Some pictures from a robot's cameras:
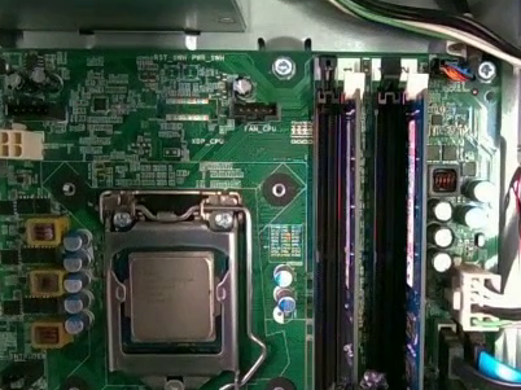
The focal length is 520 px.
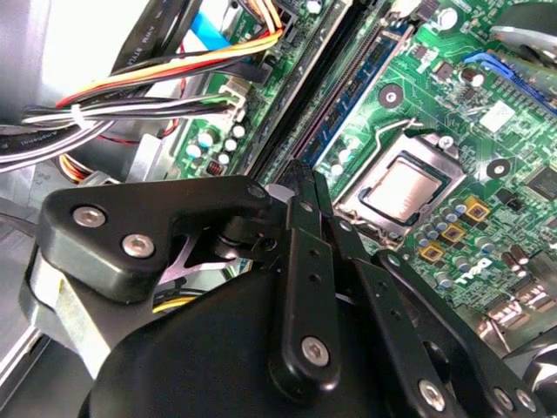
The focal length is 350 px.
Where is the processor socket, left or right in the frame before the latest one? left
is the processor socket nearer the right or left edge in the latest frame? right
